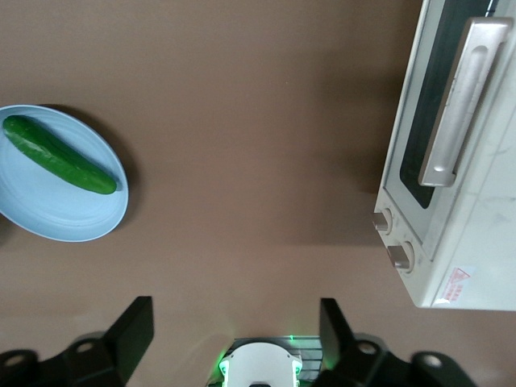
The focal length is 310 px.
Query: Fingertips: closer than 22 inches to the silver handle at 484,34?
Result: yep
